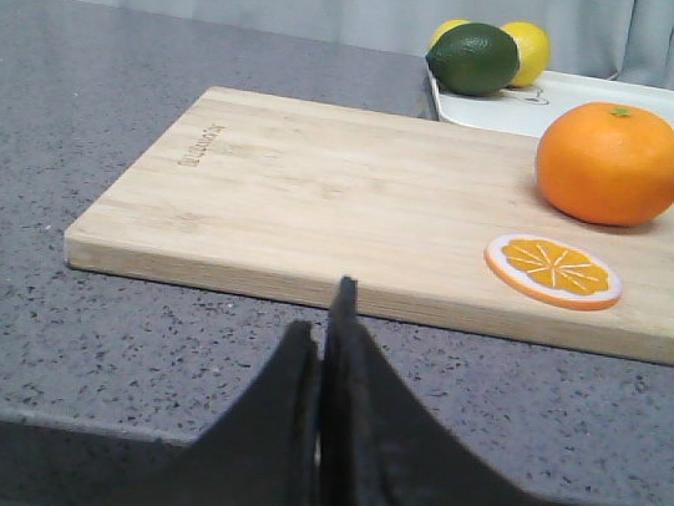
How far into the scene is the surface at (522, 31), counting from the camera (inches)?
=> About 24.4 inches.
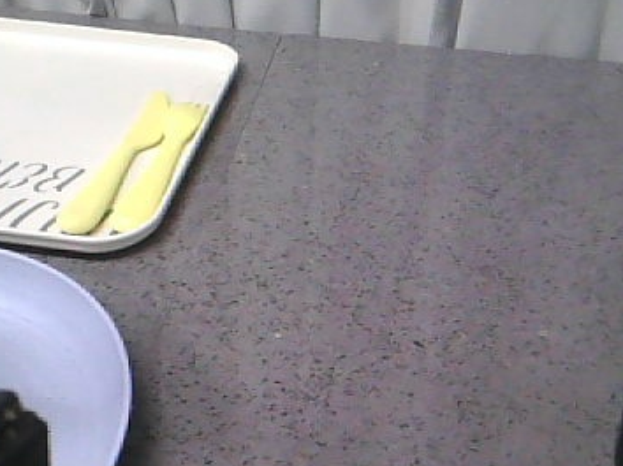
How far into the scene is the surface at (498, 183), counting from the camera (inches)?
=> About 21.0 inches.
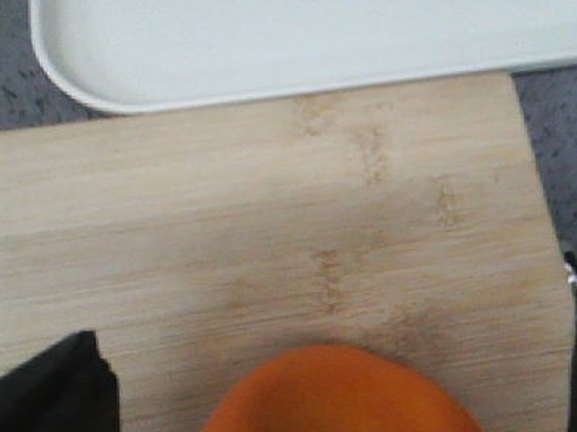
How far into the scene is the surface at (8, 137), counting from the camera (inches)?
=> About 8.8 inches.
